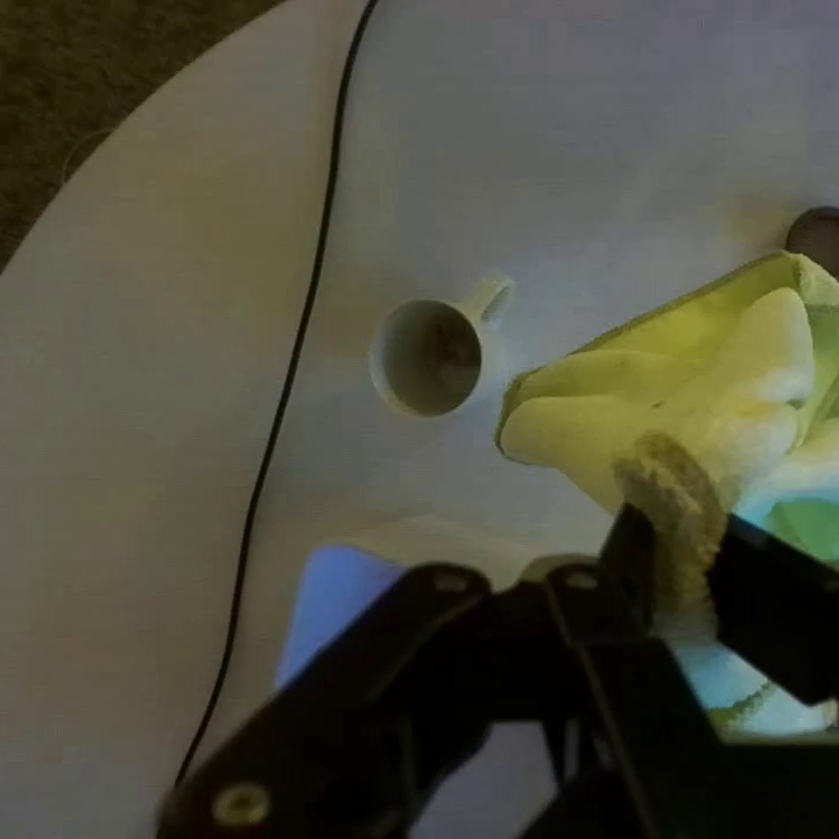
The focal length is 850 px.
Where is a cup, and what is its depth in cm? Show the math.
Location: (435, 357)
Edges: (371, 373), (498, 338)
Size in pixels = √((498 - 371)² + (373 - 338)²) = 132 px
True size ≈ 9.0 cm
Distance from the camera = focal length · true size / size in pixels = 850 · 9.0 / 132 = 58.0 cm
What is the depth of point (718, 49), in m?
0.600
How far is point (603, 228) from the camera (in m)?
0.632
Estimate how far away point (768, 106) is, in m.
0.594
